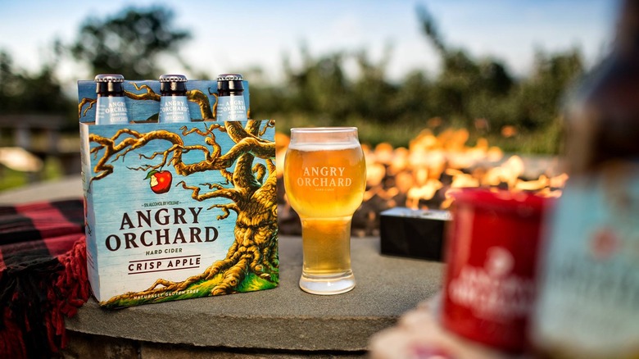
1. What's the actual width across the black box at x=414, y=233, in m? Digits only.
0.079
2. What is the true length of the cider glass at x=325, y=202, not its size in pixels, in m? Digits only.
0.164
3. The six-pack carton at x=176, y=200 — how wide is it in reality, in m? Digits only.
0.203
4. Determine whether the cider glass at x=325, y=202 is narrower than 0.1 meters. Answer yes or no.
Yes.
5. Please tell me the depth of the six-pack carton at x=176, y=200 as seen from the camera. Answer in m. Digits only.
0.761
